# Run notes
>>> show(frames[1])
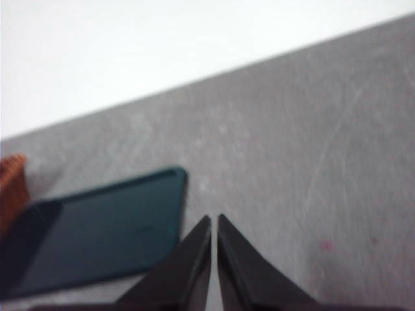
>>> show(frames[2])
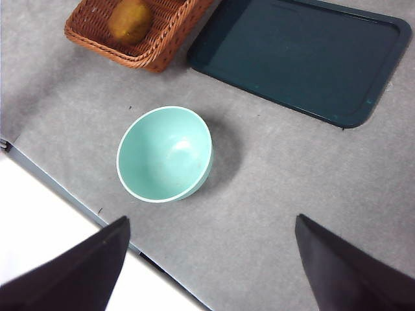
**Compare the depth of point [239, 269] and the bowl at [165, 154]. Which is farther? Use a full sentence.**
Between point [239, 269] and the bowl at [165, 154], the more distant from the lens is the bowl at [165, 154].

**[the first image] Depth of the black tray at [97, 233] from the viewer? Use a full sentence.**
The camera depth at the black tray at [97, 233] is 35.5cm.

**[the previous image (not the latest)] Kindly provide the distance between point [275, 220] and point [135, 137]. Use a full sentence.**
Measured point to point, point [275, 220] and point [135, 137] are 35.8cm apart.

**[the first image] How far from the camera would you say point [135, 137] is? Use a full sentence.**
Point [135, 137] has a depth from the camera of 56.2cm.

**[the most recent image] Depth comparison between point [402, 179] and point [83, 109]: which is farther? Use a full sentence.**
Of point [402, 179] and point [83, 109], the camera is farther from point [83, 109].

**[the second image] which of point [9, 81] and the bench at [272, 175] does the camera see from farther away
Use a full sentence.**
When point [9, 81] and the bench at [272, 175] are compared by camera distance, the farther is point [9, 81].

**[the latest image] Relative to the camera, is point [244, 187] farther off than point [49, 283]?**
yes

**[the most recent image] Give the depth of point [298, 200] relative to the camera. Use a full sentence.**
From where the picture was taken, point [298, 200] is about 33.3cm away.

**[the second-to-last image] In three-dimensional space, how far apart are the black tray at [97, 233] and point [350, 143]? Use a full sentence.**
A string stretched from the black tray at [97, 233] to point [350, 143] would measure 32.4cm.

